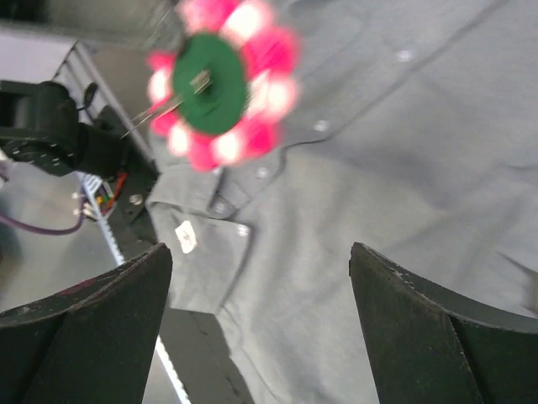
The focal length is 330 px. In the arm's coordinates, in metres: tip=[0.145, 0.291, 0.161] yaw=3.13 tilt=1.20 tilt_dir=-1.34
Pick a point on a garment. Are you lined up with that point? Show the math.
Garment: pixel (408, 157)
Going straight down, the gripper lands at: (353, 269)
Gap right in the image ≈ 0.051 m
Gap up in the image ≈ 0.086 m
Image right, in the arm's axes = (cos(yaw), sin(yaw)) = (cos(3.13), sin(3.13)) = (-1.000, 0.012)
Image up, in the arm's axes = (-sin(yaw), cos(yaw)) = (-0.012, -1.000)
Move = gap right × image right + gap up × image up = 0.051 × (-1.000, 0.012) + 0.086 × (-0.012, -1.000) = (-0.052, -0.085) m
Goal = tip + move = (0.145, 0.291) + (-0.052, -0.085) = (0.093, 0.206) m
Length of the move = √((-0.052)² + (-0.085)²) = 0.100 m
Lined up (within 0.02 m)? 0.100 ≥ 0.02, so no
